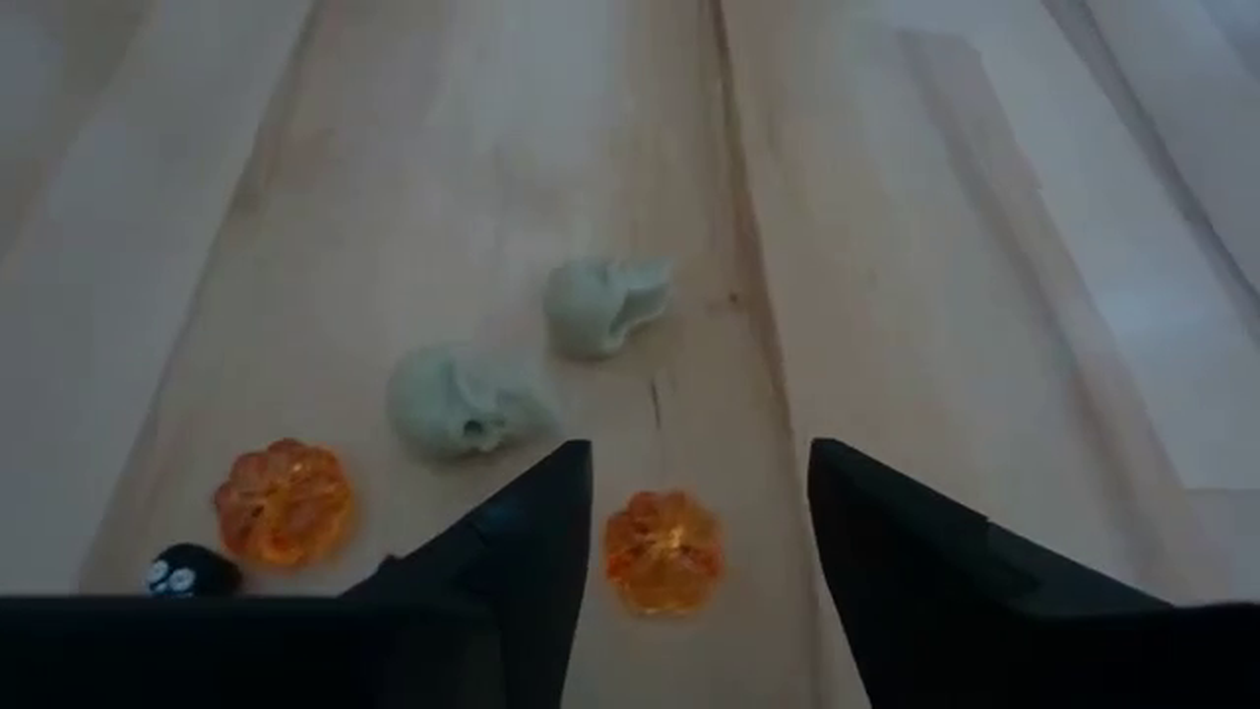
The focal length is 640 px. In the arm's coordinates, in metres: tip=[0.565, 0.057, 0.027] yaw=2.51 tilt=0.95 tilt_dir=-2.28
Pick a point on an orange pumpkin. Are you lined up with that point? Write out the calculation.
Orange pumpkin: pixel (664, 548)
Going straight down, the gripper lands at: (677, 506)
Gap right in the image ≈ -0.003 m
Gap up in the image ≈ -0.008 m
Image right, in the arm's axes = (cos(yaw), sin(yaw)) = (cos(2.51), sin(2.51)) = (-0.807, 0.590)
Image up, in the arm's axes = (-sin(yaw), cos(yaw)) = (-0.590, -0.807)
Move = gap right × image right + gap up × image up = -0.003 × (-0.807, 0.590) + (-0.008) × (-0.590, -0.807) = (0.007, 0.005) m
Goal = tip + move = (0.565, 0.057) + (0.007, 0.005) = (0.572, 0.062) m
Length of the move = √(0.007² + 0.005²) = 0.009 m
Lined up (within 0.02 m)? 0.009 < 0.02, so yes
